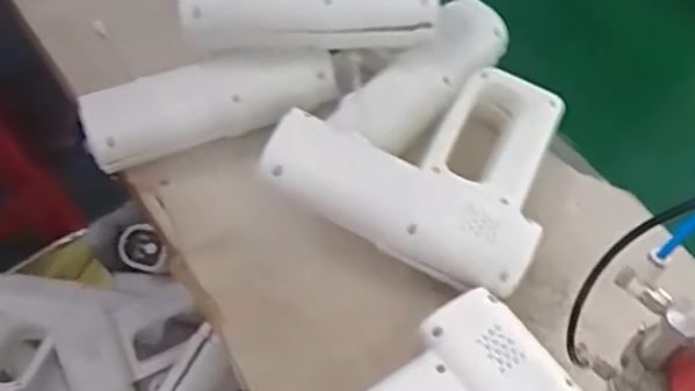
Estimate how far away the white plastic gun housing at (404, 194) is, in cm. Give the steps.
Opposite edges: (282, 117), (538, 245)
Actual size ~ 22.5 cm
Apparent size = sqrt((538 - 282)**2 + (245 - 117)**2) = 286 px
Focal length ~ 710 px
Distance from the camera = focal length * actual size / apparent size = 710 * 22.5 / 286 = 55.9 cm
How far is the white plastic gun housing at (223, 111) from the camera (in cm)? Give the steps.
Opposite edges: (86, 137), (332, 64)
Actual size ~ 21.9 cm
Apparent size = sqrt((332 - 86)**2 + (137 - 64)**2) = 257 px
Distance from the camera = focal length * actual size / apparent size = 710 * 21.9 / 257 = 60.5 cm
